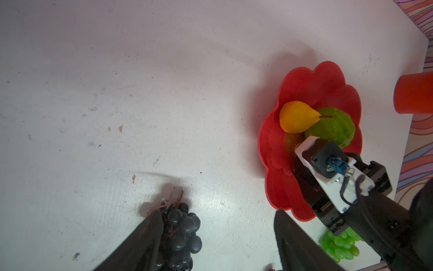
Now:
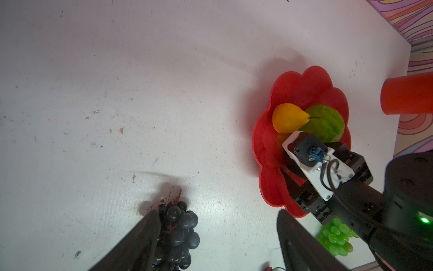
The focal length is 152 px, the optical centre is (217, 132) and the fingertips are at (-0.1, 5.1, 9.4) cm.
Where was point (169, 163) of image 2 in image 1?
[170, 163]
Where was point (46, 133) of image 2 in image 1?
[41, 131]
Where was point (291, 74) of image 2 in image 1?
[301, 70]
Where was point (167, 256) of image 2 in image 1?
[168, 261]
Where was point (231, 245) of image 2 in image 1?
[234, 247]
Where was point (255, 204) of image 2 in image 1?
[259, 205]
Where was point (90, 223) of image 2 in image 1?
[89, 224]
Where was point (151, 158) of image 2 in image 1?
[152, 158]
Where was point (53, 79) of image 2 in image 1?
[47, 73]
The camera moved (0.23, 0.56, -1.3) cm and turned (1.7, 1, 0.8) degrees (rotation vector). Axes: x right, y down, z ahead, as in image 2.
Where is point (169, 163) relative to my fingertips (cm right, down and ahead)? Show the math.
Same point in image 1: (170, 163)
Lens distortion: small
Without the rotation = (170, 163) rotated by (-1.7, -1, -0.8) degrees = (167, 169)
Parallax in y = 169 - 163 = 6 px, too small to triangulate
Estimated depth ≈ 23.0 cm
Right of the camera ≈ -7.3 cm
Down from the camera ≈ 4.4 cm
Offset = (right, down, depth) - fingertips = (-7.3, 4.4, 23.0) - (-0.1, 5.1, 9.4) = (-7.2, -0.7, 13.6) cm
Would closing now pinch that exact spot? no
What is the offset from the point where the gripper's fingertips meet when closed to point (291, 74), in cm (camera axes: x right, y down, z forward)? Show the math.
Same point in image 1: (301, 70)
Lens distortion: small
Without the rotation = (301, 70) rotated by (-1.7, -1, -0.8) degrees = (296, 75)
Parallax in x = 296 - 291 = 5 px, too small to triangulate
Estimated depth ≈ 24.5 cm
Right of the camera ≈ 12.0 cm
Down from the camera ≈ -8.8 cm
Offset = (right, down, depth) - fingertips = (12.0, -8.8, 24.5) - (-0.1, 5.1, 9.4) = (12.1, -13.9, 15.1) cm
Would closing now pinch that exact spot? no
